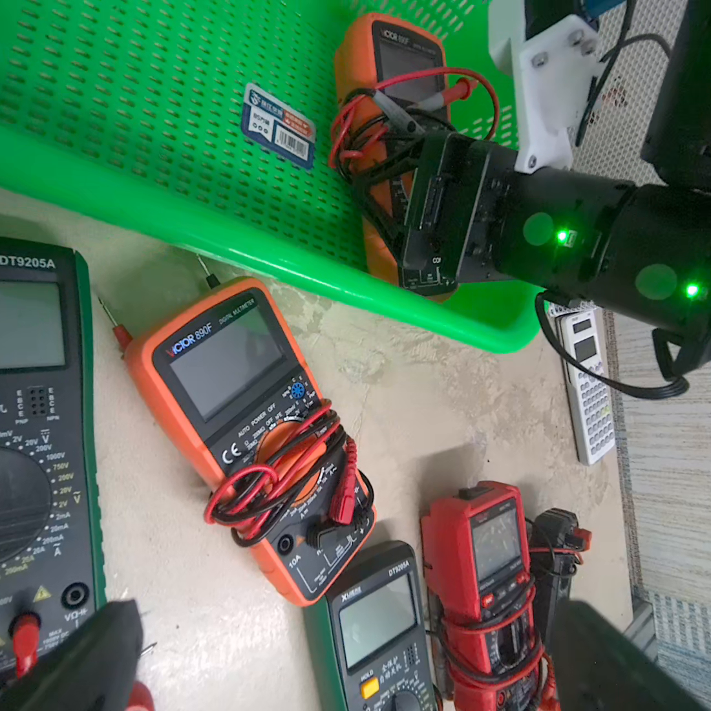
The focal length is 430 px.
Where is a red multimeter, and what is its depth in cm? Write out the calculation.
Location: (220, 370)
Opposite edges: (184, 312), (335, 577)
Apparent size = √((335 − 184)² + (577 − 312)²) = 305 px
True size ≈ 16.3 cm
Depth = focal length × true size / apparent size = 430 × 16.3 / 305 = 23.0 cm
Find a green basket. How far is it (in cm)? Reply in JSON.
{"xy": [81, 101], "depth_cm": 21.5}
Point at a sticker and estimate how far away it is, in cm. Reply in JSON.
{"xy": [271, 125], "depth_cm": 28.0}
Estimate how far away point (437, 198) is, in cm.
22.4
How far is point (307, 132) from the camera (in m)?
0.297
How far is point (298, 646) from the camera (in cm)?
27.7
